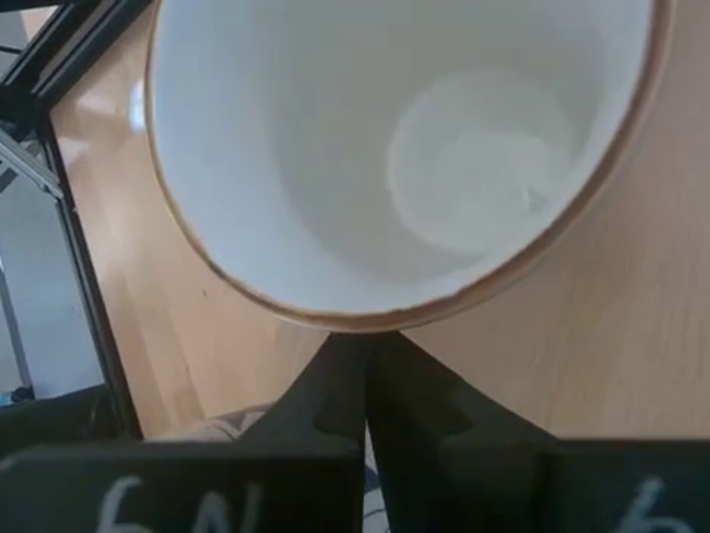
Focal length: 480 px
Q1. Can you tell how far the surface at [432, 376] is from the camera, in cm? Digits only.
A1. 7.9

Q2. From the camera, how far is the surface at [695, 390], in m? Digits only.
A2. 0.156

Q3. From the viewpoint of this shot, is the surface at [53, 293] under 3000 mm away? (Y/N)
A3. Y.

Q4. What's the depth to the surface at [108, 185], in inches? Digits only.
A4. 19.8

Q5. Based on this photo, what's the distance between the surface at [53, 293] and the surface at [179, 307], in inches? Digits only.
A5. 73.4

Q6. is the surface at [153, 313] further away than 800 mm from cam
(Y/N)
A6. N.

